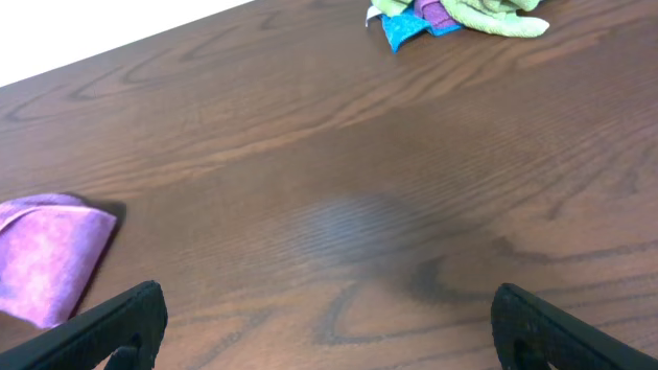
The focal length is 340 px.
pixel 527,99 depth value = 0.374 m
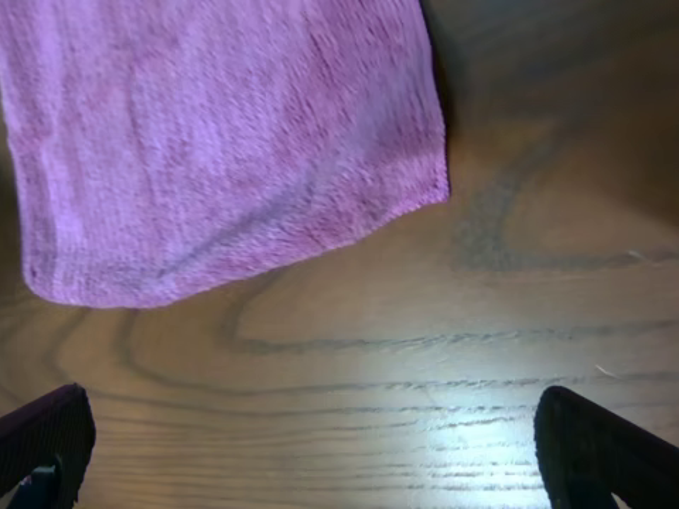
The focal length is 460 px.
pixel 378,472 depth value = 0.205 m
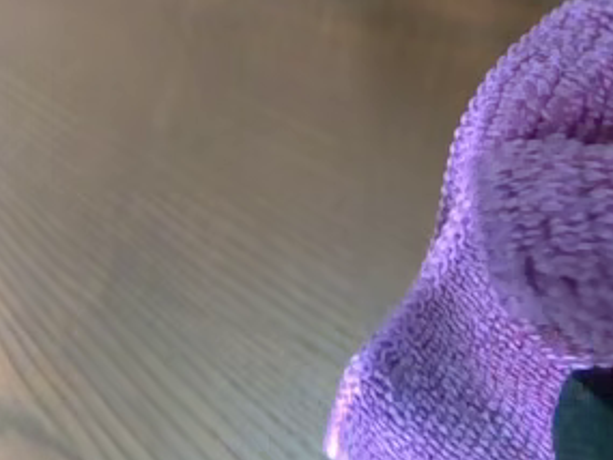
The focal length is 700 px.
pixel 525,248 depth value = 0.097 m
